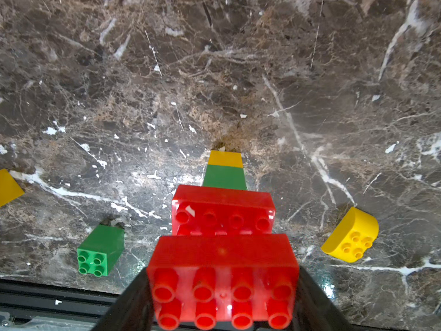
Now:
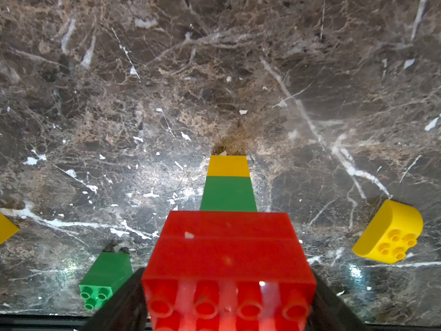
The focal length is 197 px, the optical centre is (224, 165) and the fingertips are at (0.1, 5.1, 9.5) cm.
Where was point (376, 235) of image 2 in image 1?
[341, 235]
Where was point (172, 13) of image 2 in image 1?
[197, 28]
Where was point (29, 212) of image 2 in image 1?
[38, 177]
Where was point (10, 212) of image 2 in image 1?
[19, 175]
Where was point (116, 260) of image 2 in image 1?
[111, 234]
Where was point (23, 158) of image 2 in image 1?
[44, 127]
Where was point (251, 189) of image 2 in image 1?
[244, 181]
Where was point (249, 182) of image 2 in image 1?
[243, 175]
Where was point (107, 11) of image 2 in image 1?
[144, 17]
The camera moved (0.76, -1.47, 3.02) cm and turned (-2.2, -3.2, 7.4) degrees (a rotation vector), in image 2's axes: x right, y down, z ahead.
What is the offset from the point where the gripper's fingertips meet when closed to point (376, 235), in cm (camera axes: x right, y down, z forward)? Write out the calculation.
Match in image 1: (341, 235)
Lens distortion: small
Corrected for the turn = (341, 235) rotated by (2.2, 3.2, -7.4) degrees = (363, 212)
Shift in y = 212 − 235 = -23 px
Pixels from centre = 212 − 165 = 47 px
Depth = (focal length × move down − pixels from centre × move ahead) ÷ shift = (197 × (-1.47) − 47 × 3.02) ÷ (-23) = (-289.59 − 141.94) ÷ (-23) = -431.53 ÷ (-23) = 18.8 cm
Right of the camera ≈ 14.6 cm
Down from the camera ≈ 6.2 cm
Offset = (right, down, depth) − fingertips = (14.6, 6.2, 18.8) − (0.1, 5.1, 9.5) = (14.5, 1.1, 9.3) cm
If I closed now, would that point be between the fingertips? no
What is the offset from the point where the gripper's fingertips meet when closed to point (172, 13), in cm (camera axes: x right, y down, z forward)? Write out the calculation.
Match in image 1: (197, 28)
Lens distortion: small, but non-square pixels can throw off triangulation
Depth by eye ≈ 13.7 cm
Right of the camera ≈ -3.6 cm
Down from the camera ≈ -9.9 cm
Offset = (right, down, depth) − fingertips = (-3.6, -9.9, 13.7) − (0.1, 5.1, 9.5) = (-3.7, -15.0, 4.2) cm
If I closed now, would that point be between the fingertips? no
